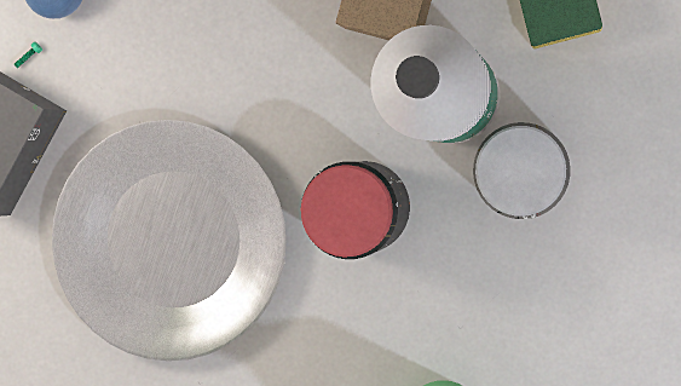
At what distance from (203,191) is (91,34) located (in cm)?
18.7

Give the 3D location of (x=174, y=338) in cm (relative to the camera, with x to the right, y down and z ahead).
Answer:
(-15.6, 13.7, 137.4)

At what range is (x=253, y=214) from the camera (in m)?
1.363

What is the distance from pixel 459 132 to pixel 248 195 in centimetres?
29.3

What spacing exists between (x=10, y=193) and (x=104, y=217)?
91 mm

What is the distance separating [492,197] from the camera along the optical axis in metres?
1.228

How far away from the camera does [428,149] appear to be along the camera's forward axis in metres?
1.347

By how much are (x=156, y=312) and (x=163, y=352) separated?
4.0cm

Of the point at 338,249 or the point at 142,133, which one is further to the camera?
the point at 142,133

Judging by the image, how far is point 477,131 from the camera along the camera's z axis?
126.9cm

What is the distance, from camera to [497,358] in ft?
4.399

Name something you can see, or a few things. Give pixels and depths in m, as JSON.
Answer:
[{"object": "jar", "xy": [355, 208], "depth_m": 1.237}]

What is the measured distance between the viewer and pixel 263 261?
1359 millimetres

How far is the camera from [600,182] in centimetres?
132.2

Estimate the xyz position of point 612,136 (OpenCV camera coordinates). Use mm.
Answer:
(248, -52, 1320)

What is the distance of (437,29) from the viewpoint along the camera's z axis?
1.104m

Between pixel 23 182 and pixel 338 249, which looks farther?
pixel 23 182
